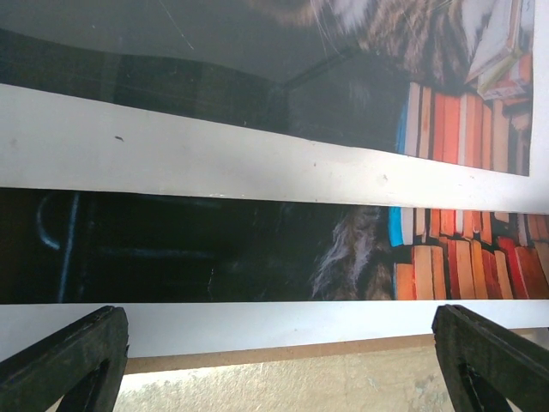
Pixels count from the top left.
Prompt: Depth check: is the spot at (x=412, y=372) in front of the spot at (x=200, y=173) from the camera's point of view? Yes or no?
Response: No

Prompt: How far back from the lens is the spot at (x=195, y=106)?
Response: 0.11 m

Prompt: Figure out the depth difference between the spot at (x=260, y=140) and the closer spot at (x=85, y=197)
Response: 0.03 m

